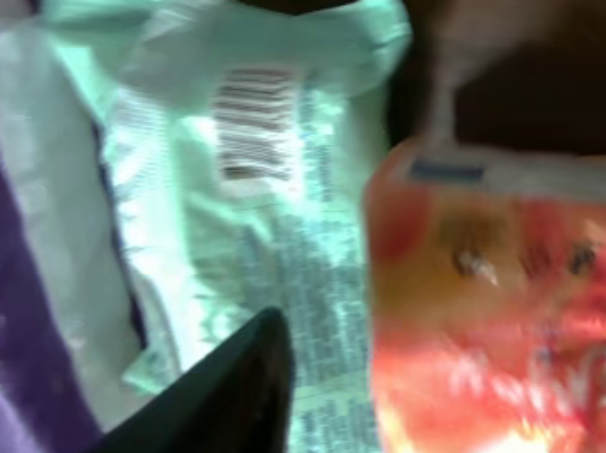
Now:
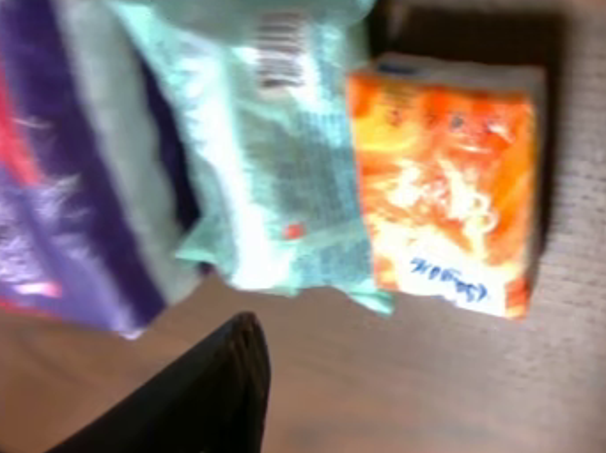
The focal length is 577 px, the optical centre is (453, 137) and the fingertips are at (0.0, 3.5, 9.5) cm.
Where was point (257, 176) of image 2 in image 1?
[214, 304]
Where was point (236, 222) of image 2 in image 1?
[182, 363]
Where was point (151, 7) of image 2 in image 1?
[88, 50]
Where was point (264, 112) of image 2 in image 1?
[229, 212]
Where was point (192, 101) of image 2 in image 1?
[123, 190]
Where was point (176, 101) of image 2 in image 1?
[111, 185]
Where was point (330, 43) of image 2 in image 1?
[326, 118]
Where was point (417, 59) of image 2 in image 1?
[474, 150]
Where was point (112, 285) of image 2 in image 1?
[21, 423]
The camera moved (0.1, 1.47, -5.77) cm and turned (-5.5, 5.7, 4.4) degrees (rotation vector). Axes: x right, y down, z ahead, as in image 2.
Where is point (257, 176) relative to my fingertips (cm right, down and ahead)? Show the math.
Same point in image 1: (214, 304)
Lens distortion: small
Corrected for the turn = (214, 304) rotated by (5.5, -5.7, -4.4) degrees = (163, 272)
Shift in y = 272 − 176 = 96 px
Pixels from centre = 272 − 137 = 135 px
Depth = (focal length × move down − pixels from centre × move ahead) ÷ shift = (577 × 1.47 − 135 × (-5.77)) ÷ 96 = (848.19 − (-778.95)) ÷ 96 = 1627.14 ÷ 96 = 16.9 cm
Right of the camera = (x − centre x) × depth ÷ focal length = (257 − 453) × 16.9 ÷ 577 = -5.7 cm
Down from the camera = (y − centre y) × depth ÷ focal length = (176 − 137) × 16.9 ÷ 577 = 1.1 cm
From the fingertips = (right, down, depth) − fingertips = (-5.7, 1.1, 16.9) − (0.0, 3.5, 9.5) = (-5.7, -2.4, 7.4) cm
Would the fingertips close on that exact spot? no
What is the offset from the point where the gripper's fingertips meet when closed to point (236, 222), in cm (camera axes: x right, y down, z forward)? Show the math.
Same point in image 1: (182, 363)
Lens distortion: small
Corrected for the turn = (182, 363) rotated by (5.5, -5.7, -4.4) degrees = (136, 333)
Shift in y = 333 − 222 = 111 px
Pixels from centre = 333 − 137 = 196 px
Depth = (focal length × move down − pixels from centre × move ahead) ÷ shift = (577 × 1.47 − 196 × (-5.77)) ÷ 111 = (848.19 − (-1130.92)) ÷ 111 = 1979.11 ÷ 111 = 17.8 cm
Right of the camera = (x − centre x) × depth ÷ focal length = (236 − 453) × 17.8 ÷ 577 = -6.7 cm
Down from the camera = (y − centre y) × depth ÷ focal length = (222 − 137) × 17.8 ÷ 577 = 2.6 cm
From the fingertips = (right, down, depth) − fingertips = (-6.7, 2.6, 17.8) − (0.0, 3.5, 9.5) = (-6.7, -0.9, 8.3) cm
Would the fingertips close on that exact spot? no
